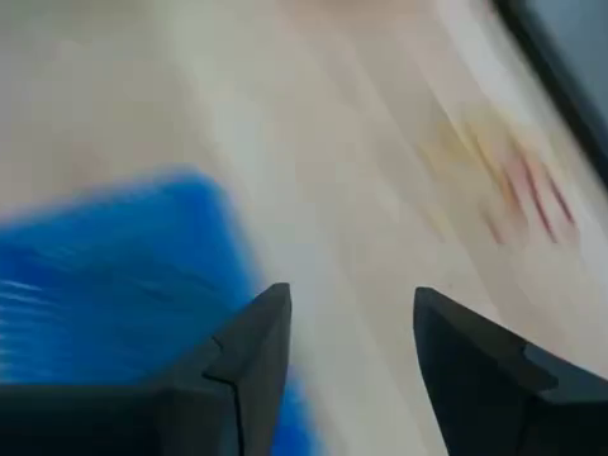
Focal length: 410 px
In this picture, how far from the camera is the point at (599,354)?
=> Approx. 30 centimetres.
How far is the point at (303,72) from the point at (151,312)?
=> Approx. 21 centimetres.
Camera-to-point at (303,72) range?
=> Approx. 32 centimetres.
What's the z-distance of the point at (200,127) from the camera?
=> Approx. 29 centimetres.
